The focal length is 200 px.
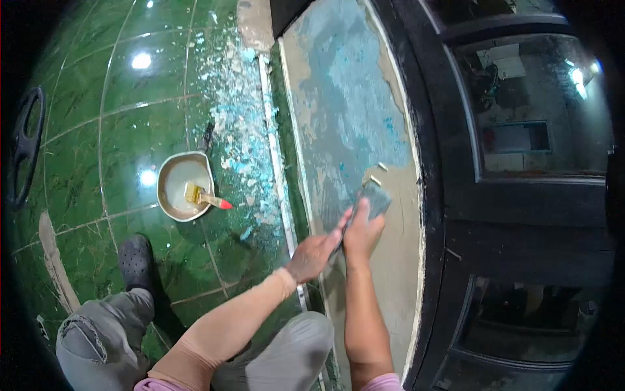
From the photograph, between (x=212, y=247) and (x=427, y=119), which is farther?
(x=212, y=247)

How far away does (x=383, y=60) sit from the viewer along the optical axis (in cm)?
28.8

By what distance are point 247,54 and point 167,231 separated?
0.648 metres

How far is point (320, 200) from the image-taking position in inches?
21.92

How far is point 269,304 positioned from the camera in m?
0.301

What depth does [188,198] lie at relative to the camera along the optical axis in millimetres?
476

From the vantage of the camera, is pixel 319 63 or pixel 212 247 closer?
pixel 319 63

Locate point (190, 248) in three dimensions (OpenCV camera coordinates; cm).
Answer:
(-36.6, 15.0, 50.3)

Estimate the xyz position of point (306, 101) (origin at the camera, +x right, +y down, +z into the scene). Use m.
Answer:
(-0.021, -0.264, 0.506)

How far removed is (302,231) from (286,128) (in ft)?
1.148

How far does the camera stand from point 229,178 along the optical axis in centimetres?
57.2

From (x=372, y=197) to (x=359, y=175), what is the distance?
6.0 cm

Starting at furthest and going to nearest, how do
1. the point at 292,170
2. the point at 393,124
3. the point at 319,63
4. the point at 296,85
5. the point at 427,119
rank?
the point at 292,170
the point at 296,85
the point at 319,63
the point at 393,124
the point at 427,119

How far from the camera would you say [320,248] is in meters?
0.346

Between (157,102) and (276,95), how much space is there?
40.8 cm

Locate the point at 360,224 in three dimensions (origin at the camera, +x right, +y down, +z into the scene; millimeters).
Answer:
(83, 47, 350)

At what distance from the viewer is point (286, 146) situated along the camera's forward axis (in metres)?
0.641

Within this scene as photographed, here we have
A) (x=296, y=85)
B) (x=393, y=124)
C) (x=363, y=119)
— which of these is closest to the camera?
(x=393, y=124)

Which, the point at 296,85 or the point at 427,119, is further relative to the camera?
the point at 296,85

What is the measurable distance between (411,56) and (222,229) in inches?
25.31

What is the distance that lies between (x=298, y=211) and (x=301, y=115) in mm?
312

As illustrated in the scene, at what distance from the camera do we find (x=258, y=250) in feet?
2.061

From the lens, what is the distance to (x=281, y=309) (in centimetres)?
67.5
